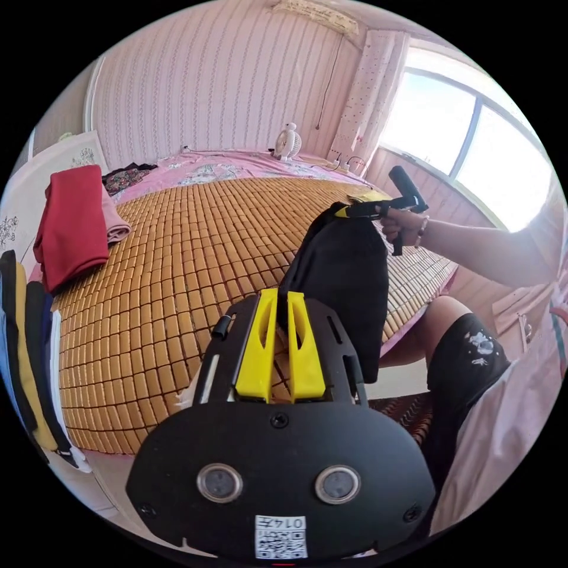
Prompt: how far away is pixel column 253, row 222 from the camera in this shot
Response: 41.0 centimetres.

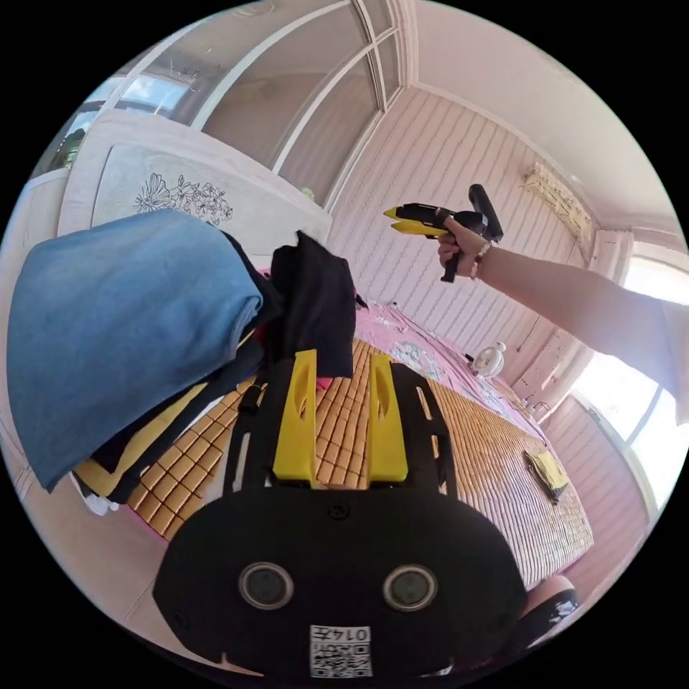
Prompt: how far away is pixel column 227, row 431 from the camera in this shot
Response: 28.2 centimetres.

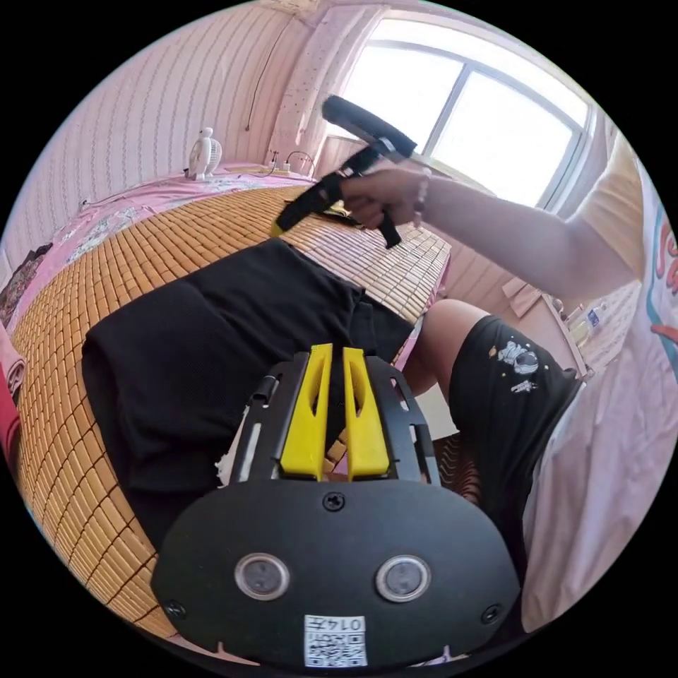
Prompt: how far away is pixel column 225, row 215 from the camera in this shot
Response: 41.4 centimetres.

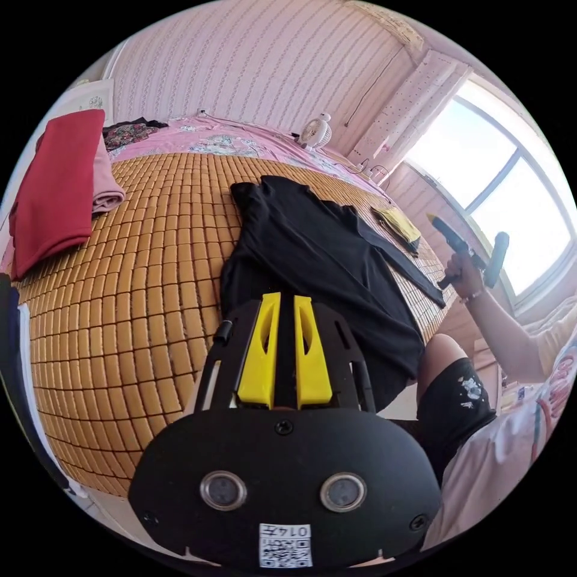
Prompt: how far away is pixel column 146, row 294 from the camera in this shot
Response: 16.6 centimetres.

